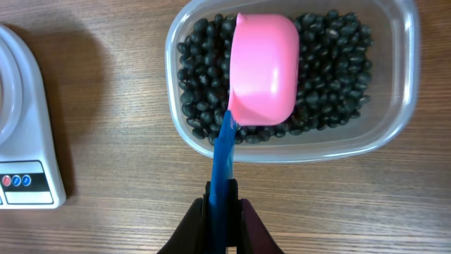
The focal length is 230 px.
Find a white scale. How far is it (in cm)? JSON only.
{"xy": [32, 190], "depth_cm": 26.3}
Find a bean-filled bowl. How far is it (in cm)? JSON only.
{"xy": [359, 34], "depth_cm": 16.7}
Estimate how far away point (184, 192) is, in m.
0.253
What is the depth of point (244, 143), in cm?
17.5
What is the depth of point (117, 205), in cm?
27.0
